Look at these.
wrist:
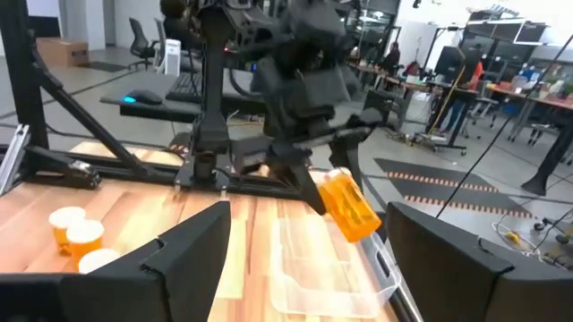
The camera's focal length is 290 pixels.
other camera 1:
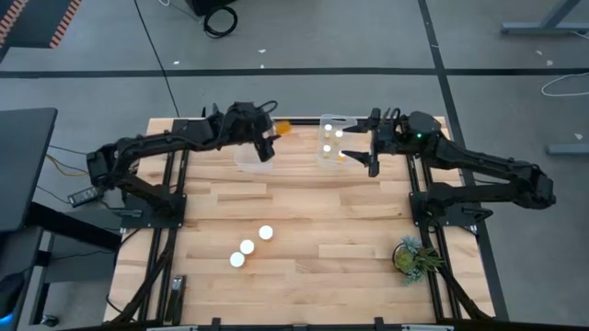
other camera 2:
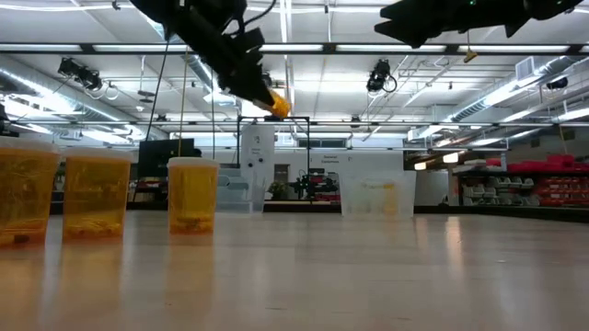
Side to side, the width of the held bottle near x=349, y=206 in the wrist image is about 3.7 cm.
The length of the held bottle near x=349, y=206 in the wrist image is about 7.2 cm.
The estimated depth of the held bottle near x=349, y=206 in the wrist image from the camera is 28.9 cm.
